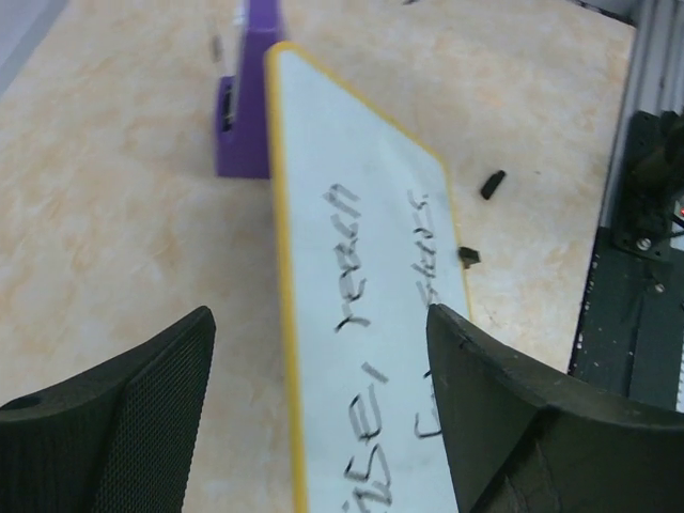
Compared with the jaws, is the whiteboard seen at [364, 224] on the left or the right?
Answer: right
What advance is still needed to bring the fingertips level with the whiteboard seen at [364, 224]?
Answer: 162 mm
